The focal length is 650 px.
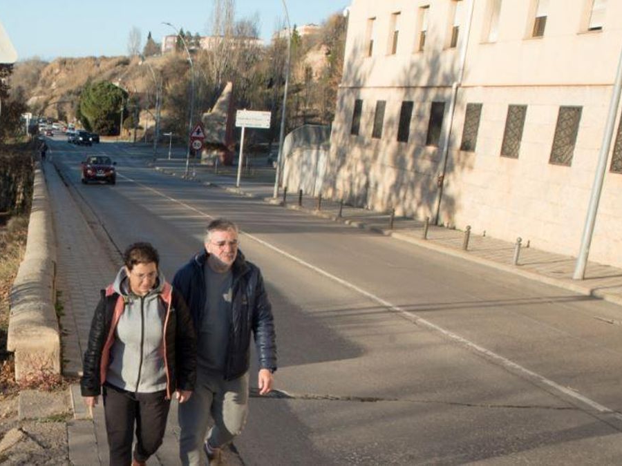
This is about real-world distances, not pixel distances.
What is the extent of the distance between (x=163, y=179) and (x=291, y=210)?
17381mm

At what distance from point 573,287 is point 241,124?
23.3 metres

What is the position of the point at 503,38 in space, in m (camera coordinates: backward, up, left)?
(-19.71, 5.82, -5.74)

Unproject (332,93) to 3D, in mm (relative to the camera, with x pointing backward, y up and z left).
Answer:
(-77960, 16708, -2493)

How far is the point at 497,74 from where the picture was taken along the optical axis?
1984cm

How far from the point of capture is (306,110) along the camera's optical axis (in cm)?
7988

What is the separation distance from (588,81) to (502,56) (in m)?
3.72

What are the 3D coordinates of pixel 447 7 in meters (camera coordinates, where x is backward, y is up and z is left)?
(-22.37, 7.67, -4.64)

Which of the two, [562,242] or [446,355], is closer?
[446,355]

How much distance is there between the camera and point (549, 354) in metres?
8.03

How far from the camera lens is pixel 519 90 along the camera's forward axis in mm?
18870

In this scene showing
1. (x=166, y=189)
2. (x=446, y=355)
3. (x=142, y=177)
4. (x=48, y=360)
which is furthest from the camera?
(x=142, y=177)

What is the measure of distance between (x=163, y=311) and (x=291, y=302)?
620 centimetres

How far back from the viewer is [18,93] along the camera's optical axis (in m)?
35.2

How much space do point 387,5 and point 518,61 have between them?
29.2ft

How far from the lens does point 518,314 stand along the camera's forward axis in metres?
10.2

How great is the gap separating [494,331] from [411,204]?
15.3 m

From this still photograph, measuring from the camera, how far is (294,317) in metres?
8.77

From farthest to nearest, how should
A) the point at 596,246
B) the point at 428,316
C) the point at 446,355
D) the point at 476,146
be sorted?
1. the point at 476,146
2. the point at 596,246
3. the point at 428,316
4. the point at 446,355

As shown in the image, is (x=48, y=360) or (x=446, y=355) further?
(x=446, y=355)

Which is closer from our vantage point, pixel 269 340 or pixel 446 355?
pixel 269 340

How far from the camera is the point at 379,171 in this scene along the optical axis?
2640 cm

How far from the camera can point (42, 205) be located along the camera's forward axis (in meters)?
15.6
